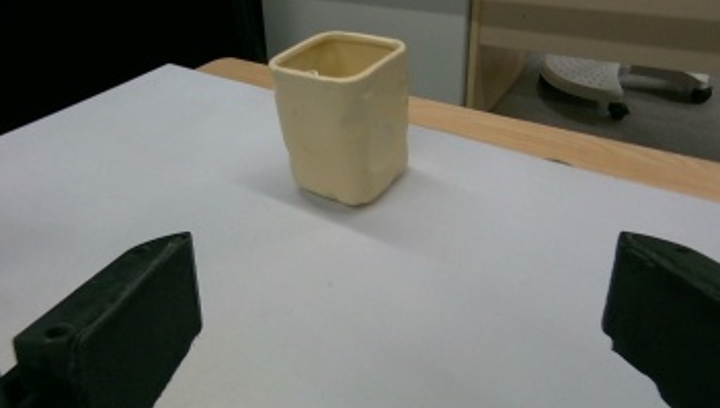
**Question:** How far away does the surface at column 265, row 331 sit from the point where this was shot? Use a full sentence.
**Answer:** By my estimate, the surface at column 265, row 331 is 0.268 meters from the camera.

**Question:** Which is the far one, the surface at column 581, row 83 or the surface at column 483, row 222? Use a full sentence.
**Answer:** Between the surface at column 581, row 83 and the surface at column 483, row 222, the one lying at greater depth is the surface at column 581, row 83.

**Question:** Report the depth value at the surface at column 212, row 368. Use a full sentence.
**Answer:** The surface at column 212, row 368 is at a depth of 0.251 meters.

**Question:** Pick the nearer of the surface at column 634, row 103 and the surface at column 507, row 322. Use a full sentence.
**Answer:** Of the surface at column 507, row 322 and the surface at column 634, row 103, the one nearer the lens is the surface at column 507, row 322.

